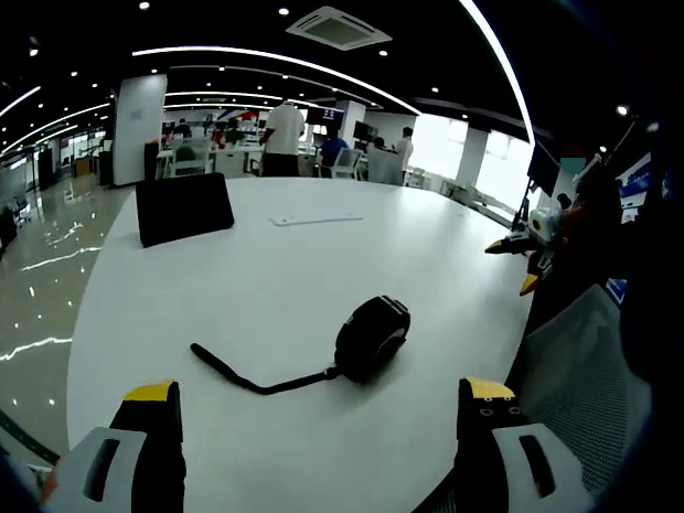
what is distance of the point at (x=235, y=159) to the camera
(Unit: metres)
The depth of the point at (x=235, y=159) is 3.11 m.
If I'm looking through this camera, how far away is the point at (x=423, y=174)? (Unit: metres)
As far as I can tell, the point at (x=423, y=174) is 5.54 m from the camera.
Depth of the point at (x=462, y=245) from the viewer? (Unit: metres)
The image puts the point at (x=462, y=245) at a depth of 0.74 m.
